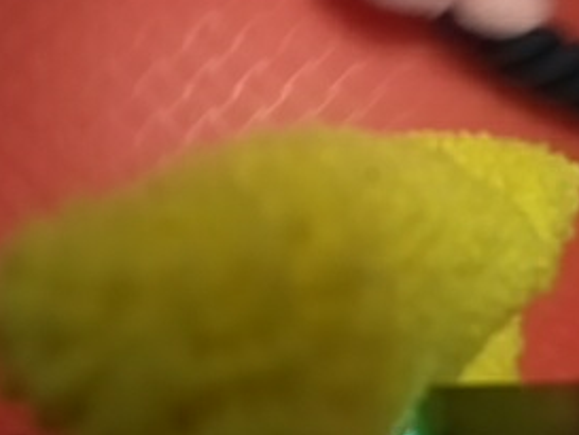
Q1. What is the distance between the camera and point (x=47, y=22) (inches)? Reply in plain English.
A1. Relative to the camera, point (x=47, y=22) sits at a depth of 6.6in.

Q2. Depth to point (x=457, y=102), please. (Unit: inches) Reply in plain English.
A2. Point (x=457, y=102) is at a depth of 7.0in.

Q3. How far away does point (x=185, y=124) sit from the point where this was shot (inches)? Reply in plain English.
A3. Point (x=185, y=124) appears at a camera distance of 6.7in.

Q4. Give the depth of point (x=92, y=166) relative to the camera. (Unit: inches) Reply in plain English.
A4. Point (x=92, y=166) sits 6.6in from the camera.

